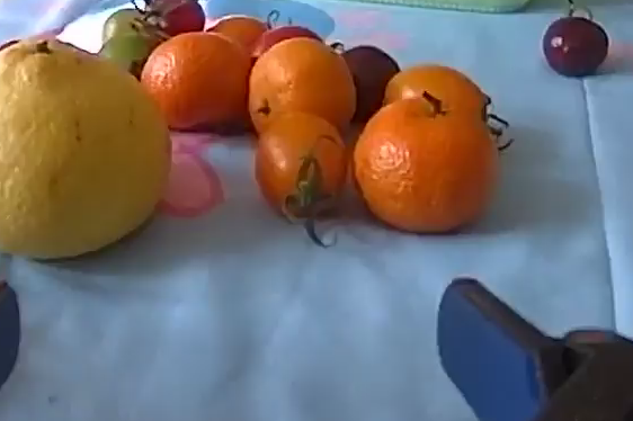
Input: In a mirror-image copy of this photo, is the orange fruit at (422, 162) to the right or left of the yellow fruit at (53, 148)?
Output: Left.
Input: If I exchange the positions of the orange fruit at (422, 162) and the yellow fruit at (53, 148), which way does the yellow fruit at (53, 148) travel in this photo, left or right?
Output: Right.
